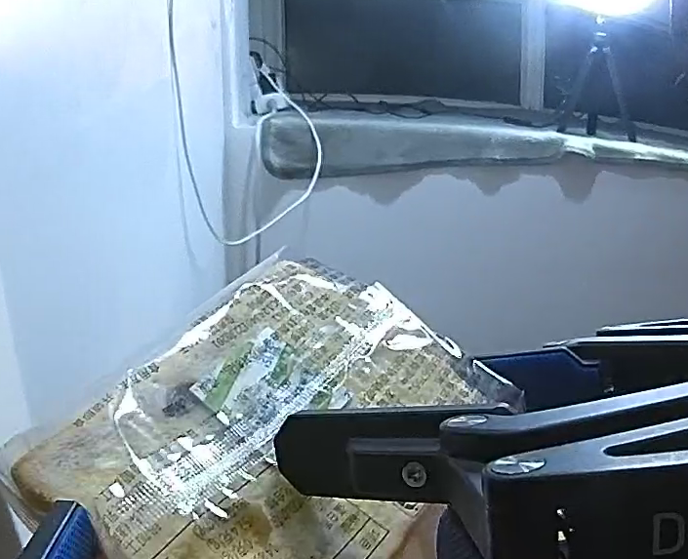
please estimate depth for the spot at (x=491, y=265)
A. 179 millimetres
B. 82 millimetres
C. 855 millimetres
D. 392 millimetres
C
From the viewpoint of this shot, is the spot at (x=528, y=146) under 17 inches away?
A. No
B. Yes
A
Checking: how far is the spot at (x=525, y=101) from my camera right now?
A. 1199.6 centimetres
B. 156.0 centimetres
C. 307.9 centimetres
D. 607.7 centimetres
B
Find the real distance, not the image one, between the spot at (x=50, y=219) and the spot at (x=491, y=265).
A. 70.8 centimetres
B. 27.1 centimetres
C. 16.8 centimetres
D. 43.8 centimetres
A
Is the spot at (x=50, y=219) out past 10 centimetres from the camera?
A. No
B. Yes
B
